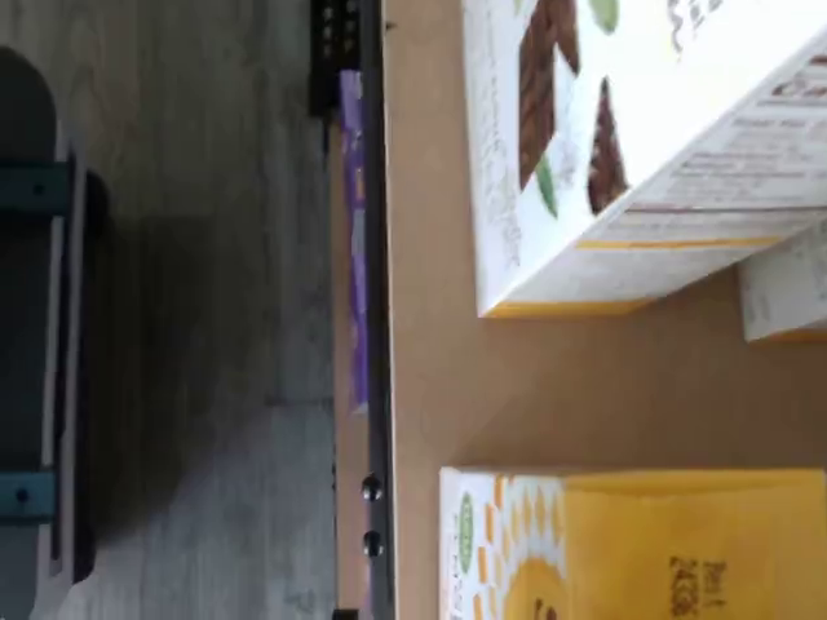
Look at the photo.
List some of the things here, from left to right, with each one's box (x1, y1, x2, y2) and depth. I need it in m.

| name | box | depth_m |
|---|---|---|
| purple box | [340, 71, 368, 413] | 0.739 |
| yellow cardboard box | [441, 469, 827, 620] | 0.118 |
| white cardboard box | [463, 0, 827, 316] | 0.135 |
| white cardboard box | [739, 222, 827, 341] | 0.246 |

